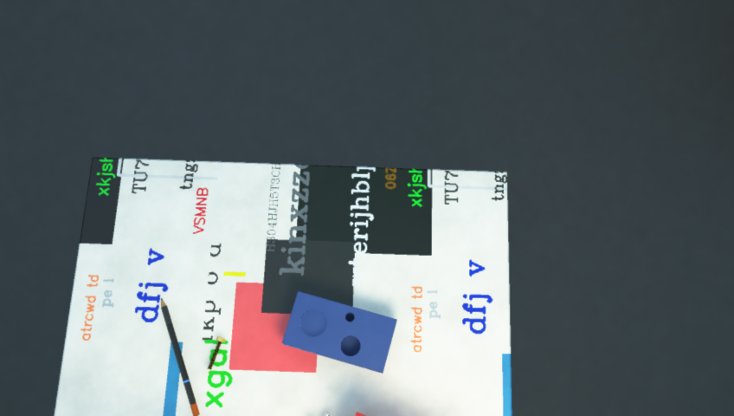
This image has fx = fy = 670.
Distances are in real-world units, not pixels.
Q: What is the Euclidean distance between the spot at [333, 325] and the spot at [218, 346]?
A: 140 millimeters
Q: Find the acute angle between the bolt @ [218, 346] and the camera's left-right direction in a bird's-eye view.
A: 71 deg
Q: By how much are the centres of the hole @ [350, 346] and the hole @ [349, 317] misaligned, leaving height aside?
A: 33 millimeters
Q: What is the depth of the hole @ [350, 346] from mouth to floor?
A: 18 millimeters
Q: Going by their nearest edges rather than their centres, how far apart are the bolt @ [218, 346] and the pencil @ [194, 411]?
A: 23 millimeters
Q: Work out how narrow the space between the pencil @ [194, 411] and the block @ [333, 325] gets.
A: 116 millimeters
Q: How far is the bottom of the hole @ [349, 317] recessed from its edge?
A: 16 millimeters
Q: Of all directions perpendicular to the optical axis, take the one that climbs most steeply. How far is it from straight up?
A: 75 deg
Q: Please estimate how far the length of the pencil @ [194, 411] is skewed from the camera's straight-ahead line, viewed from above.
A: 23 deg
